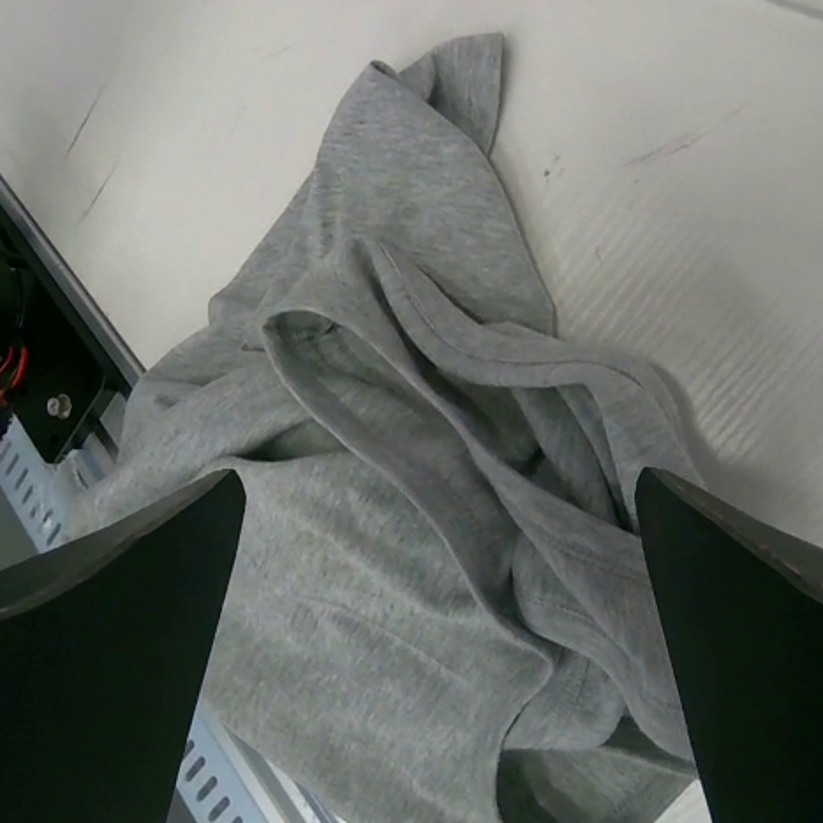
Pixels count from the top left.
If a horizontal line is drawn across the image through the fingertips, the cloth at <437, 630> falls below it.
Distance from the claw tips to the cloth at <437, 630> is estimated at 12.8 cm.
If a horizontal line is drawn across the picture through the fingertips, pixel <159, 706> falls below it.
